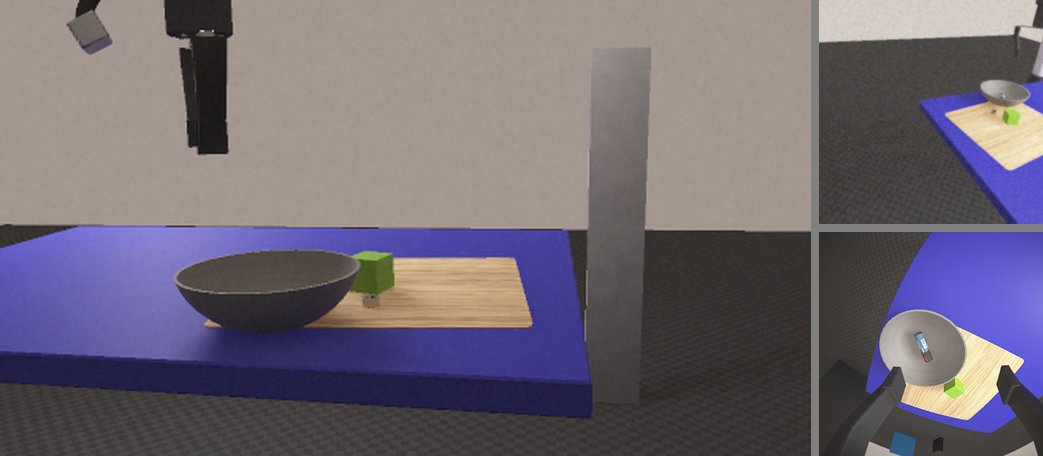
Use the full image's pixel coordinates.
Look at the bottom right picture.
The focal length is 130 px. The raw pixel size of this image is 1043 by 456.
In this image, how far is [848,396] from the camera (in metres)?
1.14

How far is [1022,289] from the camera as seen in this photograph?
19.7cm

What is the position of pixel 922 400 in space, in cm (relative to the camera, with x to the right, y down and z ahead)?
(-2.8, 17.0, 36.9)

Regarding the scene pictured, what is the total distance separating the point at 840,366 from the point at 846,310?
2.325 ft

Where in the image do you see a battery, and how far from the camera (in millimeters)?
(923, 346), 257 millimeters

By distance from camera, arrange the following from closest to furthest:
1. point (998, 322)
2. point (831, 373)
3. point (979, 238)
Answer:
point (979, 238) < point (998, 322) < point (831, 373)

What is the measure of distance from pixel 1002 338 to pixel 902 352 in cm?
22.1

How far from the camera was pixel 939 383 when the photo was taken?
266 mm

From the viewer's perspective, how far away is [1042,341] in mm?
239

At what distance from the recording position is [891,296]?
3.303 ft

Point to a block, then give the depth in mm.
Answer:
[954,388], 283 mm

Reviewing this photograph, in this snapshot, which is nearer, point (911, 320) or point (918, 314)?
point (918, 314)

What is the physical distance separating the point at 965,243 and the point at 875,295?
3.378ft

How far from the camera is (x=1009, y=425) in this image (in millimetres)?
1788

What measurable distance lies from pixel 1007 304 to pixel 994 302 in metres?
0.03

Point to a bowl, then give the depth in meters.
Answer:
[937, 341], 0.268 meters

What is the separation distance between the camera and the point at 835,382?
1.17 m

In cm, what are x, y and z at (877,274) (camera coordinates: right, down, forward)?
(-46.9, -57.6, 92.8)

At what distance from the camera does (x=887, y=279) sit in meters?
0.94
